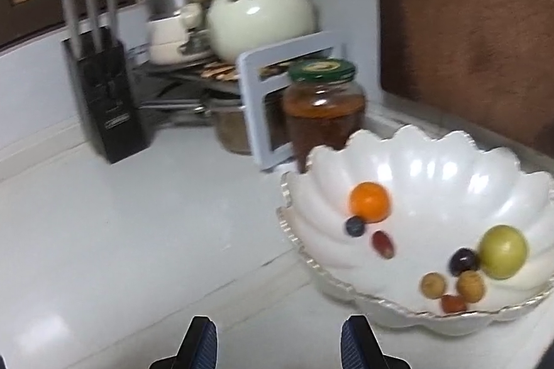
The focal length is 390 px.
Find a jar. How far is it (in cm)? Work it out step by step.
Position in the image: (323, 100)
Endpoints: (286, 118), (365, 104)
Size in pixels = sqrt((365 - 286)**2 + (118 - 104)**2) = 80 px
True size ~ 9.4 cm
Depth = focal length * true size / size in pixels = 390 * 9.4 / 80 = 45.8 cm
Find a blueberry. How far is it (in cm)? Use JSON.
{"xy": [463, 261], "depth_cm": 31.2}
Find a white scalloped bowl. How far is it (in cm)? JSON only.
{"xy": [453, 190], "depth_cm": 41.4}
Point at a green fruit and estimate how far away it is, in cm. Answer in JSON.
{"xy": [501, 250], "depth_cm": 29.3}
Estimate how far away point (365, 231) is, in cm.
39.0
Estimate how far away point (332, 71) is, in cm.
41.0
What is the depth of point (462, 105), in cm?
38.7
